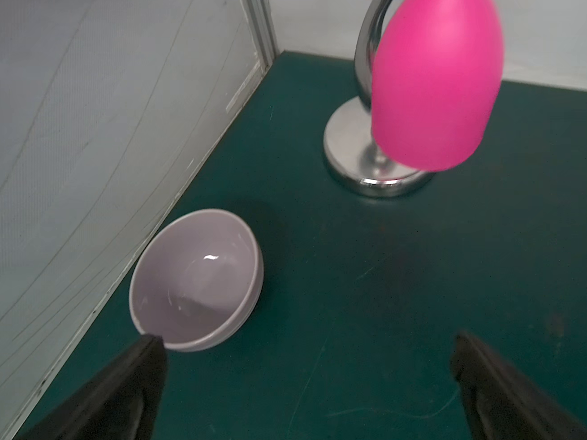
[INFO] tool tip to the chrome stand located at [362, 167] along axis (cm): 25.3
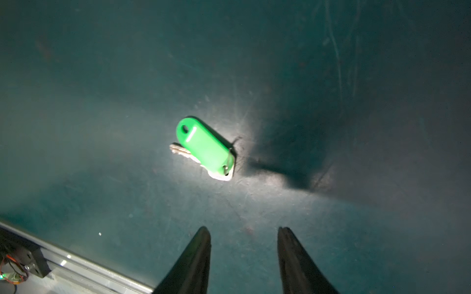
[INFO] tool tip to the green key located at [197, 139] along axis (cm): 4.5
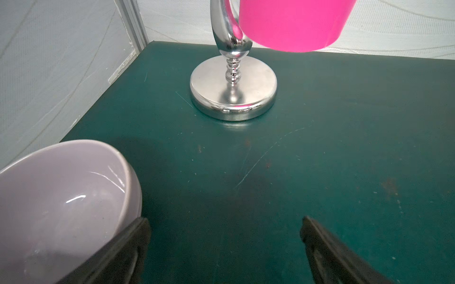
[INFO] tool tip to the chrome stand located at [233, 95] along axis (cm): 17.4
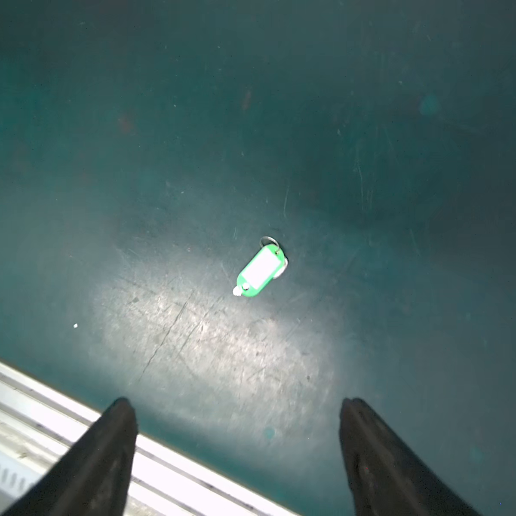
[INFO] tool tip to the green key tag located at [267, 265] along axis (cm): 15.5
